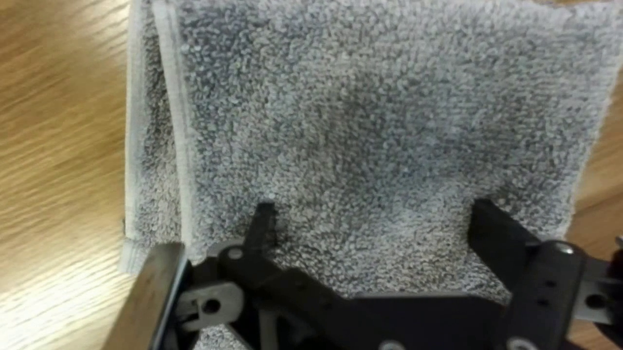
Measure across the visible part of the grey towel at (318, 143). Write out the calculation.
Actual span: about 20.2 cm
Edges: (127, 138), (589, 152)
Span in pixels = sqrt((589 - 127)^2 + (152 - 138)^2) = 462 px
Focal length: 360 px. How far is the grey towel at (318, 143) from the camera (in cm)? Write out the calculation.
Distance from the camera = focal length * actual span / span in pixels = 360 * 20.2 / 462 = 15.7 cm
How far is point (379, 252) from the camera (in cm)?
16.8
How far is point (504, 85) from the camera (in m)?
0.147
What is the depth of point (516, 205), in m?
0.162
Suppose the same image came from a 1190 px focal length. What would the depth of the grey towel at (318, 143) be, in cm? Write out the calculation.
Distance from the camera = focal length * actual span / span in pixels = 1190 * 20.2 / 462 = 52.0 cm
